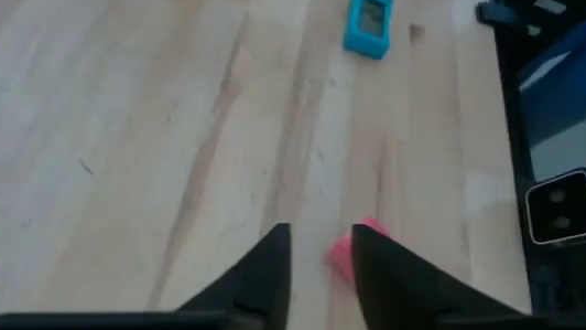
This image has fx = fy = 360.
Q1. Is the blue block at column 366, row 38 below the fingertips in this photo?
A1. no

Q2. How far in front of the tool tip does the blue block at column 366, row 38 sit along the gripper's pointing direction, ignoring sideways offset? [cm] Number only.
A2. 19.6

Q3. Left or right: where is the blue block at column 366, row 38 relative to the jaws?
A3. right

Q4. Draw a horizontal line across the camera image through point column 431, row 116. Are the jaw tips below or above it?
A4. below

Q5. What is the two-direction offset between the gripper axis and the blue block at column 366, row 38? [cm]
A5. 5.0 right and 6.0 up

